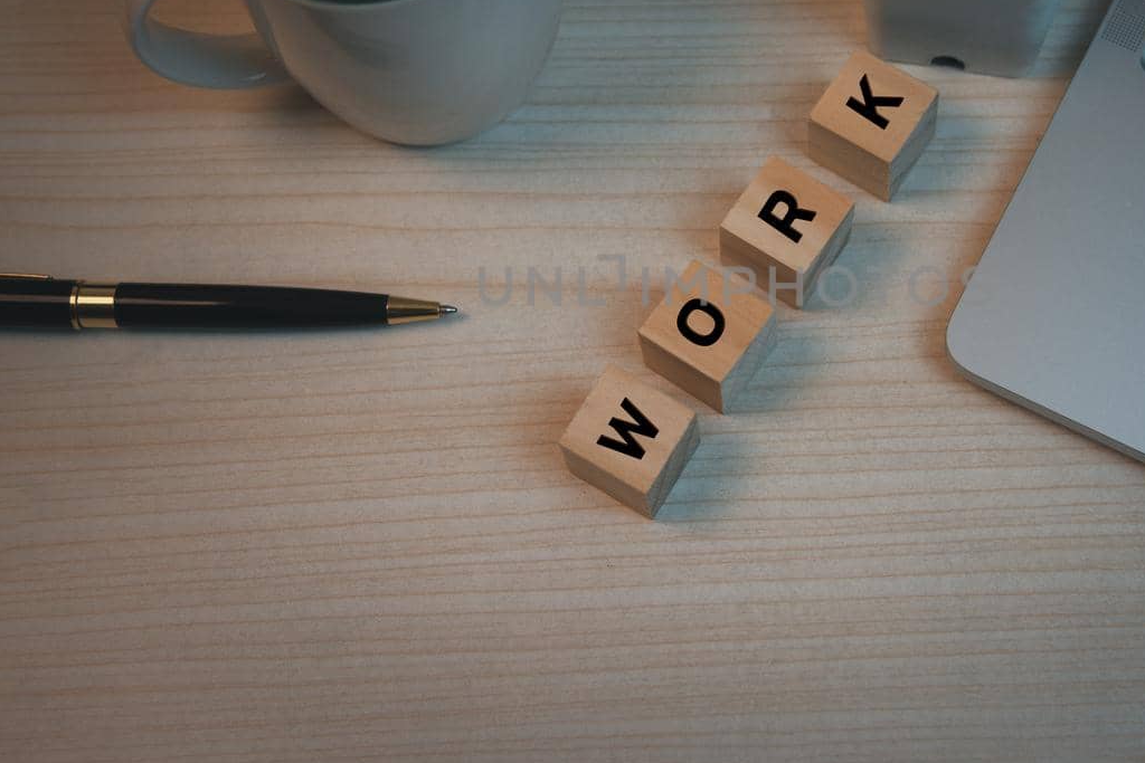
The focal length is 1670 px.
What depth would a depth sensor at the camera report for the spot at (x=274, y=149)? 16.0 in, roughly.
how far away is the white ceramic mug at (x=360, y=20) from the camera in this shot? Roughly 13.2 in.
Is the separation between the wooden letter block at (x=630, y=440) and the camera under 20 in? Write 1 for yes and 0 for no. 1
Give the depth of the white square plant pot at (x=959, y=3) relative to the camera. Around 14.9 in.
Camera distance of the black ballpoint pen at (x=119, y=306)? Somewhere near 15.2 in.
